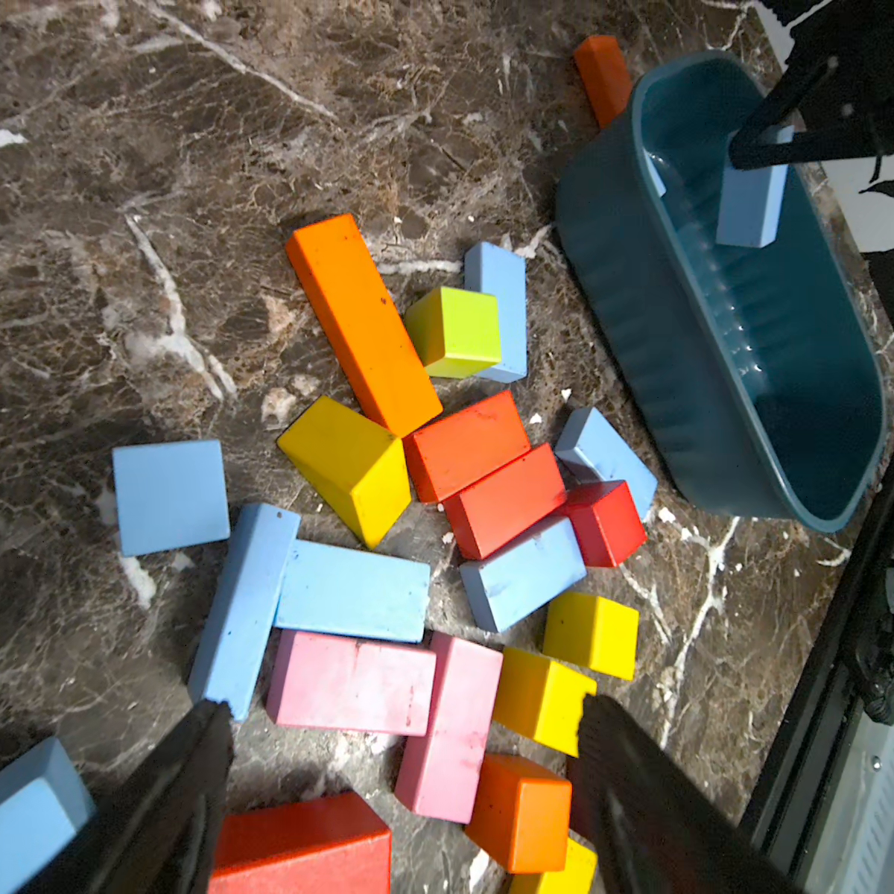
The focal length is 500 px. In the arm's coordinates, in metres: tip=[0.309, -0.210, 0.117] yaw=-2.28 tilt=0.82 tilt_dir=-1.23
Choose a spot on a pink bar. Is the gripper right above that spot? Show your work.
Pink bar: at (343, 684)
Spot straight below the gripper: (269, 642)
Gap right in the image ≈ 0.024 m
Gap up in the image ≈ -0.014 m
Image right, in the arm's axes = (cos(yaw), sin(yaw)) = (cos(-2.28), sin(-2.28)) = (-0.651, -0.759)
Image up, in the arm's axes = (-sin(yaw), cos(yaw)) = (0.759, -0.651)
Move = gap right × image right + gap up × image up = 0.024 × (-0.651, -0.759) + (-0.014) × (0.759, -0.651) = (-0.026, -0.009) m
New position = tip + move = (0.309, -0.210) + (-0.026, -0.009) = (0.283, -0.219) m
Distance to move = √((-0.026)² + (-0.009)²) = 0.028 m
Lined up (within 0.02 m)? 0.028 ≥ 0.02, so no
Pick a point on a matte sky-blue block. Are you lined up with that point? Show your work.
Matte sky-blue block: at (347, 591)
Spot straight below the gripper: (269, 642)
Gap right in the image ≈ 0.025 m
Gap up in the image ≈ 0.016 m
Image right, in the arm's axes = (cos(yaw), sin(yaw)) = (cos(-2.28), sin(-2.28)) = (-0.651, -0.759)
Image up, in the arm's axes = (-sin(yaw), cos(yaw)) = (0.759, -0.651)
Move = gap right × image right + gap up × image up = 0.025 × (-0.651, -0.759) + 0.016 × (0.759, -0.651) = (-0.004, -0.029) m
New position = tip + move = (0.309, -0.210) + (-0.004, -0.029) = (0.305, -0.239) m
Distance to move = √((-0.004)² + (-0.029)²) = 0.029 m
Lined up (within 0.02 m)? 0.029 ≥ 0.02, so no
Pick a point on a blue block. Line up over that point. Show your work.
Blue block: at (173, 513)
Spot straight below the gripper: (269, 642)
Gap right in the image ≈ -0.037 m
Gap up in the image ≈ 0.040 m
Image right, in the arm's axes = (cos(yaw), sin(yaw)) = (cos(-2.28), sin(-2.28)) = (-0.651, -0.759)
Image up, in the arm's axes = (-sin(yaw), cos(yaw)) = (0.759, -0.651)
Move = gap right × image right + gap up × image up = -0.037 × (-0.651, -0.759) + 0.040 × (0.759, -0.651) = (0.054, 0.002) m
New position = tip + move = (0.309, -0.210) + (0.054, 0.002) = (0.363, -0.208) m
Distance to move = √(0.054² + 0.002²) = 0.054 m
Lined up before moving (within 0.02 m)? 0.054 ≥ 0.02, so no
